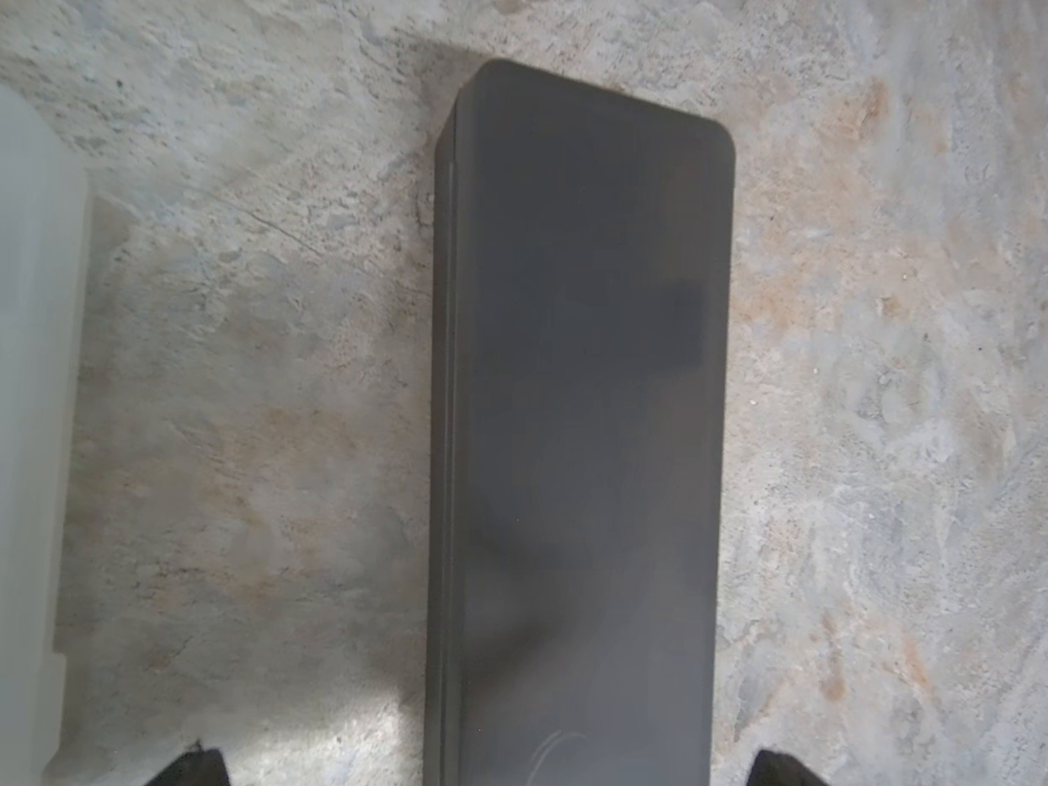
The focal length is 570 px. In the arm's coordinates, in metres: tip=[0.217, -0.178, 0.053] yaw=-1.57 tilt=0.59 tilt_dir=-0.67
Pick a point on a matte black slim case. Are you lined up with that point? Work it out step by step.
Matte black slim case: pixel (582, 184)
Going straight down, the gripper lands at: (457, 709)
Error right in the picture ~ 0.027 m
Error up in the picture ~ 0.101 m
Picture right, in the arm's axes = (cos(yaw), sin(yaw)) = (cos(-1.57), sin(-1.57)) = (0.001, -1.000)
Picture up, in the arm's axes = (-sin(yaw), cos(yaw)) = (1.000, 0.001)
Move = error right * picture right + error up * picture up = 0.027 * (0.001, -1.000) + 0.101 * (1.000, 0.001) = (0.101, -0.027) m
Target = tip + move = (0.217, -0.178) + (0.101, -0.027) = (0.318, -0.205) m
Length of the move = sqrt(0.101**2 + (-0.027)**2) = 0.105 m
Lined up (within 0.02 m)? 0.105 >= 0.02, so no
